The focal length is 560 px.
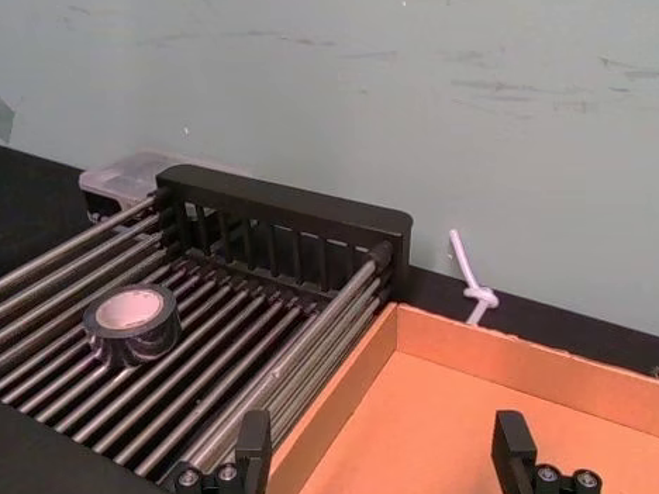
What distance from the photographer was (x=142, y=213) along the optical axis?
0.440 metres

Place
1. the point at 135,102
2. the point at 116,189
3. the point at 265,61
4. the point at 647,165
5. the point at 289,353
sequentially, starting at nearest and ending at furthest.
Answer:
the point at 289,353 → the point at 647,165 → the point at 265,61 → the point at 116,189 → the point at 135,102

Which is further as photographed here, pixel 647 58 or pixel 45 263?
pixel 45 263

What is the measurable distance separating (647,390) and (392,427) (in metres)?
0.149

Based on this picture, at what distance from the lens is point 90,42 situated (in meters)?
0.597

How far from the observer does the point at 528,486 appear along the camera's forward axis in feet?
0.503

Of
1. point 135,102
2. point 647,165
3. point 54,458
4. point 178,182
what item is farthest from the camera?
point 135,102

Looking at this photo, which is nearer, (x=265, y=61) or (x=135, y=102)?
(x=265, y=61)

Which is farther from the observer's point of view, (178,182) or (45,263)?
(178,182)

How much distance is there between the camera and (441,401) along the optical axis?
346 millimetres

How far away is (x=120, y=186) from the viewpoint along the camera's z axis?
530mm

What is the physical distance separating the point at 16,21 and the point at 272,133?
14.44 inches

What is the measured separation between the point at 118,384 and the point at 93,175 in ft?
0.879

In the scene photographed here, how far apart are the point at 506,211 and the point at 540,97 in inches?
3.55

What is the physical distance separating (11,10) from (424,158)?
1.702 feet

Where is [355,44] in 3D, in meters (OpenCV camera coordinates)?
(0.020, -0.155, 0.428)

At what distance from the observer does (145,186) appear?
52.5cm

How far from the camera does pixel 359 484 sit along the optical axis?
29.7 cm

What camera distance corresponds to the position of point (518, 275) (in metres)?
0.439

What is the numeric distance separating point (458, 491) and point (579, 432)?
8.7 cm

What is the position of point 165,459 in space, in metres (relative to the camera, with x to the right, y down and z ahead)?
(-0.091, 0.119, 0.311)

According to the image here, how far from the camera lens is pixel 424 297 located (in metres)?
0.442

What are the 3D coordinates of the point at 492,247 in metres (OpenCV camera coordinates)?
(0.131, 0.000, 0.440)
